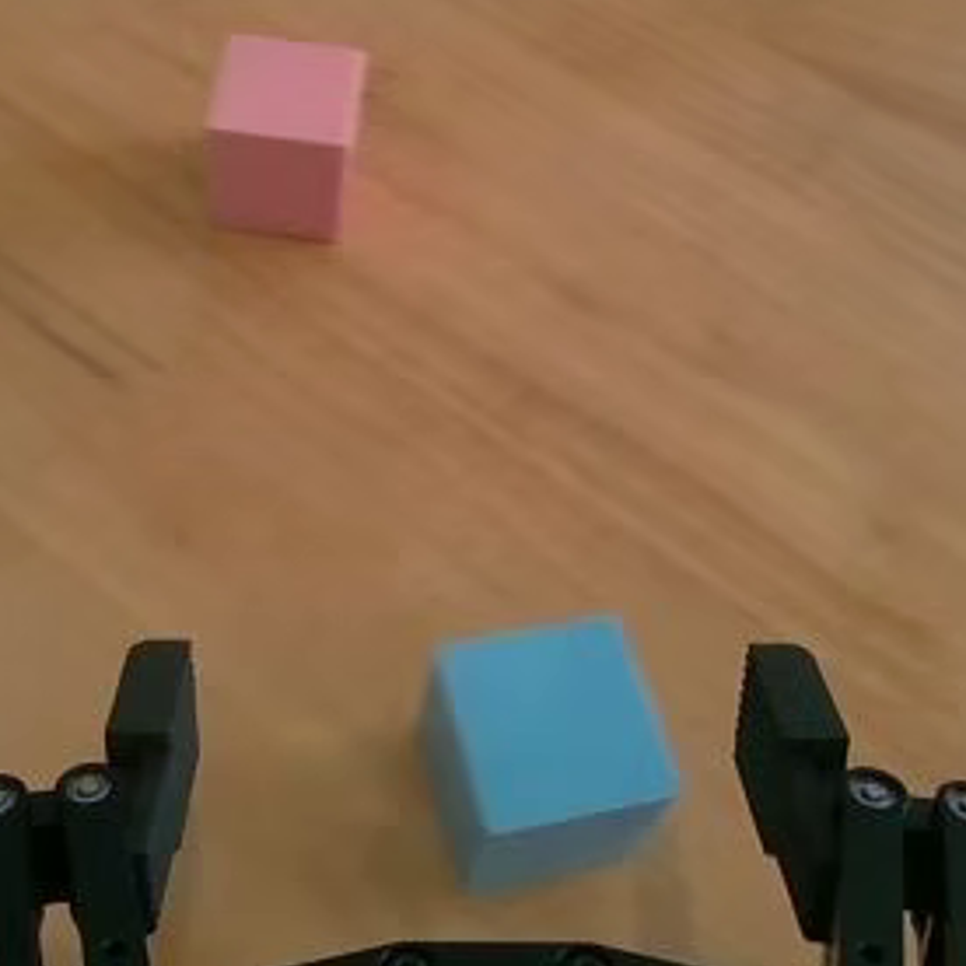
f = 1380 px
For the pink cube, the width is 3.1 cm.
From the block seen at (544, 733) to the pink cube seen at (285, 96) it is 14.6 cm.
